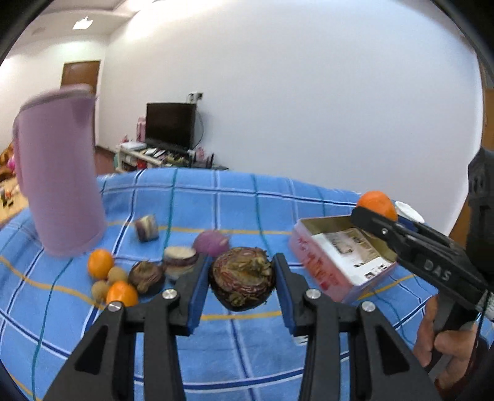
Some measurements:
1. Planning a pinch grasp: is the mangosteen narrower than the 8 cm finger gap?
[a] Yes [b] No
a
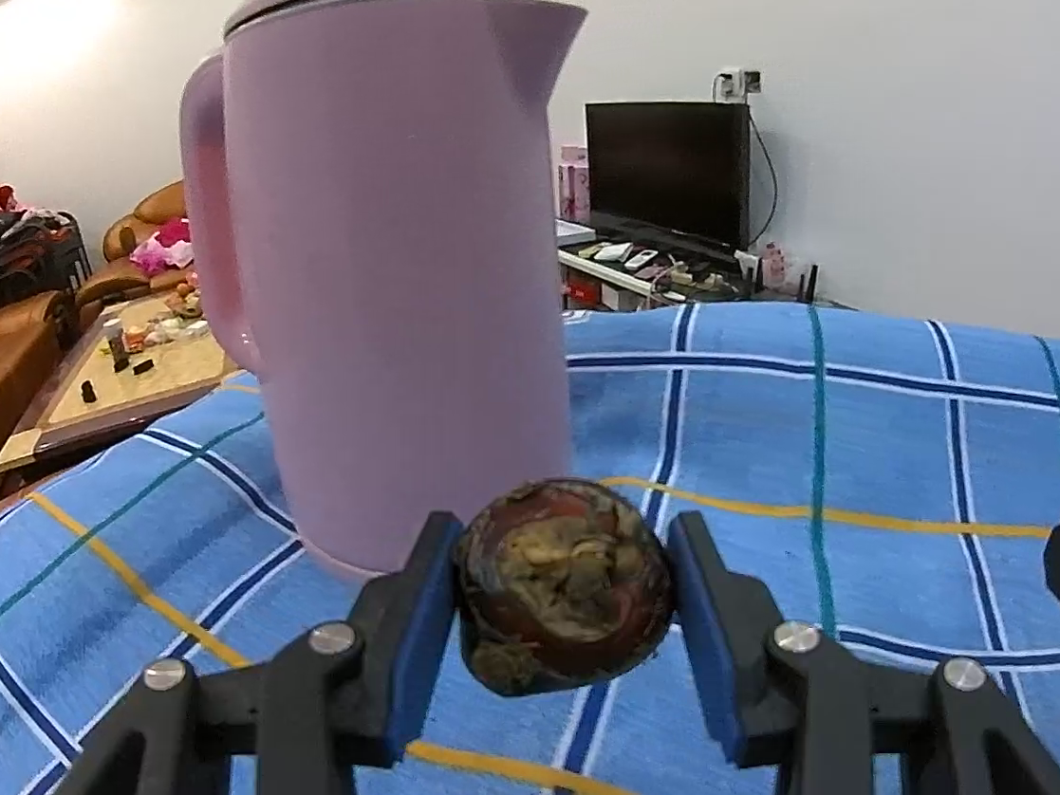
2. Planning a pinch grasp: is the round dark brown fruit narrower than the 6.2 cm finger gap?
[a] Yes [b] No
a
